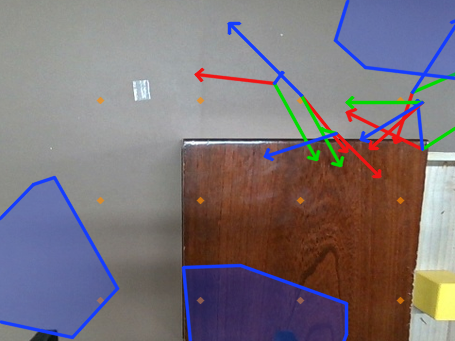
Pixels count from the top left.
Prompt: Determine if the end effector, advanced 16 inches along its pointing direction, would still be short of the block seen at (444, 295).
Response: No.

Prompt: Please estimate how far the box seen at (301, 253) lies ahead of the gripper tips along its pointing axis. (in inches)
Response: 8.9 inches from the fingertips.

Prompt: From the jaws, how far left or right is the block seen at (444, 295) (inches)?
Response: It's 13.0 inches to the right.

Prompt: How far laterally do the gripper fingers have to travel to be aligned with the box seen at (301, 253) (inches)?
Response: About 5.1 inches to the right, I think.

